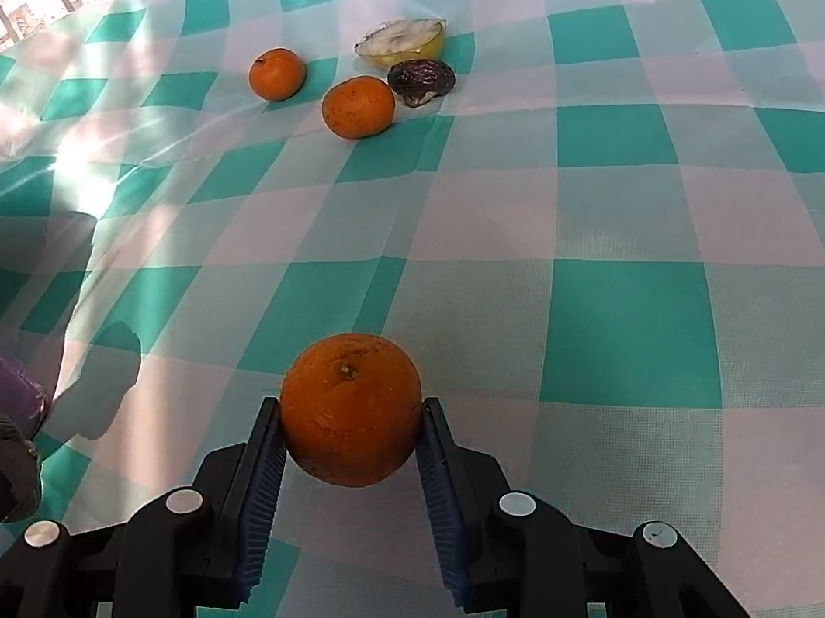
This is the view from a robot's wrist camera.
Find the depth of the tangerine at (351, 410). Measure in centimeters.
10.3 centimeters
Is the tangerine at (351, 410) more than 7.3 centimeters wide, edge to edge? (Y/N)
N
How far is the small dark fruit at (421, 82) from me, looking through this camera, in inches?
10.0 inches
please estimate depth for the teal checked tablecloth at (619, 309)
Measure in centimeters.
13.7 centimeters
